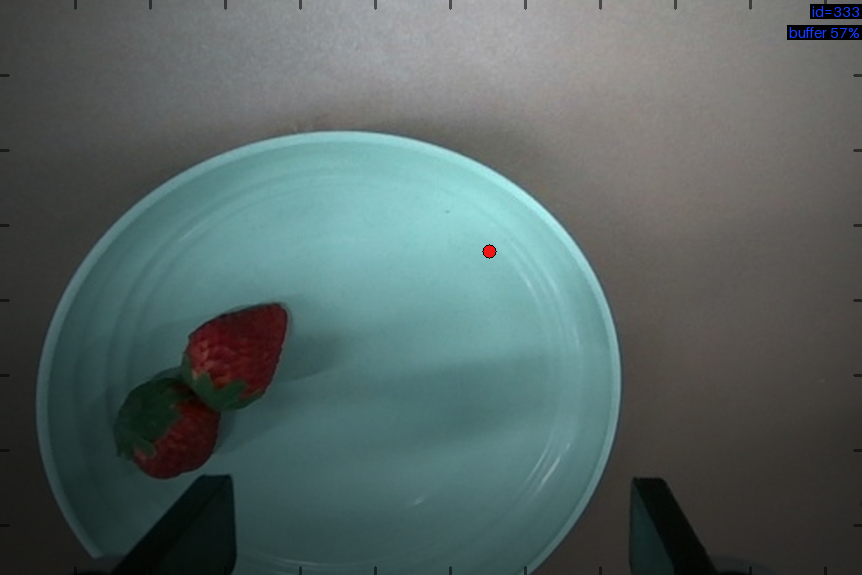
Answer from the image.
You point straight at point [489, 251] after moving 0.6 in to the right and 2.0 in up.
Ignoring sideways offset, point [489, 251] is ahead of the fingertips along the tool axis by 3.4 in.
